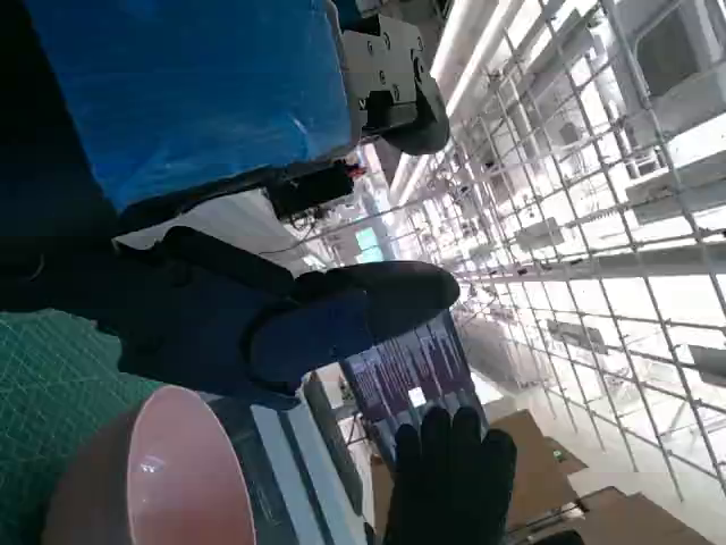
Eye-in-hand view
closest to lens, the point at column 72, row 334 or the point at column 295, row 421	point at column 72, row 334
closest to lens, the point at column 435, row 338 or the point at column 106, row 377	point at column 106, row 377
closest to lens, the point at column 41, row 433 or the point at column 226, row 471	point at column 41, row 433
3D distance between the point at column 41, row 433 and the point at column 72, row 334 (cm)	10.3
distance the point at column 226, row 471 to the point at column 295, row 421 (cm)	74.3
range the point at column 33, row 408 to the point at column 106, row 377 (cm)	10.4
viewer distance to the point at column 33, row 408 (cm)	33.5
